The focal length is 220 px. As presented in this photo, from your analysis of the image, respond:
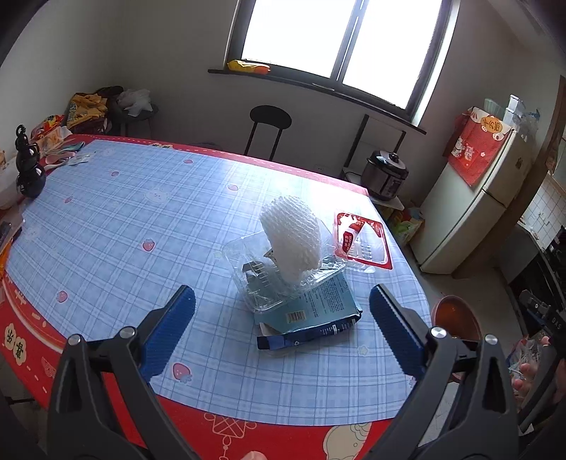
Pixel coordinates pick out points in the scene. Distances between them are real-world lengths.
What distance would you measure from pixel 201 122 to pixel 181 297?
1.434 meters

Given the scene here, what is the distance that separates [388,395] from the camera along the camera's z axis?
23.2cm

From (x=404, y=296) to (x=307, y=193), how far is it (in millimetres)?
355

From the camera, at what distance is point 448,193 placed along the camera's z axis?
130.6 centimetres

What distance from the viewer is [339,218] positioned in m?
0.448

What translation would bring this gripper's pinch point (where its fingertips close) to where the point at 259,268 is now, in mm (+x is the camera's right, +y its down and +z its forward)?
(-35, 27, 188)

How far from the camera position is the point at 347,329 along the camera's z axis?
1.041 feet

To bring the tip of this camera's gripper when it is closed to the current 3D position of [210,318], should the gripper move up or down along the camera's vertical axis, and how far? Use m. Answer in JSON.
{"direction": "down", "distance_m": 0.098}

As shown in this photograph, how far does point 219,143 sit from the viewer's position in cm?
136.4

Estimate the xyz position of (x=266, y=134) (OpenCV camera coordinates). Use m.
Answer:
(-0.109, -0.613, 1.348)

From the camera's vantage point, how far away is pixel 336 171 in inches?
62.02

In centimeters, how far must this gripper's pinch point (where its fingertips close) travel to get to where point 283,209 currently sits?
18.7

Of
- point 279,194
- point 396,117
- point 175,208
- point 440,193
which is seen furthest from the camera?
point 440,193

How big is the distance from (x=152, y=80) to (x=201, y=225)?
1.282 metres

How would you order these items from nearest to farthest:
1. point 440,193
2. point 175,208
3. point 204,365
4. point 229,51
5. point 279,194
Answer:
point 204,365 < point 175,208 < point 279,194 < point 229,51 < point 440,193

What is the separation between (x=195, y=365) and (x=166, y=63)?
150.6 cm

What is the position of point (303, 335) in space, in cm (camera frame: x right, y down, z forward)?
(2.9, 15.4, 28.1)

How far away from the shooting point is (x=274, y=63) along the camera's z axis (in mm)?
1123

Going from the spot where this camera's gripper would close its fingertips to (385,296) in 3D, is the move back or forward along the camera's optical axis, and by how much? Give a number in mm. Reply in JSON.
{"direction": "back", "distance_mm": 38}

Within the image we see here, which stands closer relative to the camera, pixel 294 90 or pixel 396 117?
pixel 294 90

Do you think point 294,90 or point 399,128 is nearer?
point 294,90

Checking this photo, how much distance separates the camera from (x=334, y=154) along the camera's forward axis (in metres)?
1.475

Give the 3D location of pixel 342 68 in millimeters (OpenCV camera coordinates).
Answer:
(393, -1062, 1133)

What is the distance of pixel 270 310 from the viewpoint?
0.272 m

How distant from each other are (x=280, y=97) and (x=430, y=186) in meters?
1.471

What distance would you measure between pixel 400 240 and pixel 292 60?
153.7cm

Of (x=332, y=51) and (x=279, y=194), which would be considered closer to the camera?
(x=279, y=194)
